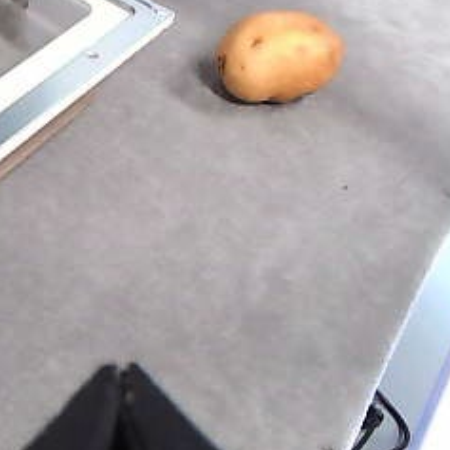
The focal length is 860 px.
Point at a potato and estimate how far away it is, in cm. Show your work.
Position in the image: (280, 56)
Endpoints: (217, 56), (342, 56)
Apparent size = 342 − 217 = 125 px
Actual size ≈ 8.8 cm
Distance from the camera = focal length × actual size / apparent size = 860 × 8.8 / 125 = 60.5 cm
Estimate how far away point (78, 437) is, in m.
0.10
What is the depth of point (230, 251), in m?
0.51
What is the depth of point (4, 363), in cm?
42.4
